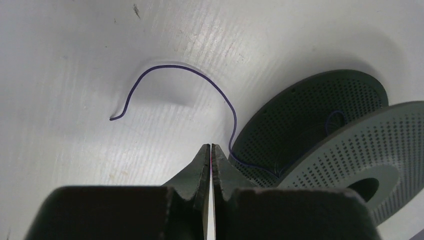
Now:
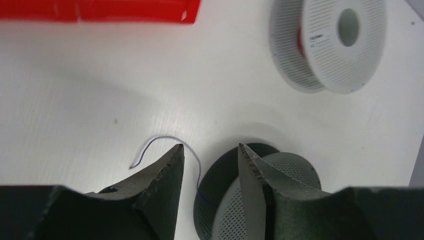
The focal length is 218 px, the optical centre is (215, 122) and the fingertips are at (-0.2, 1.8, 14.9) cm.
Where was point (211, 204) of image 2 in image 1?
[256, 166]
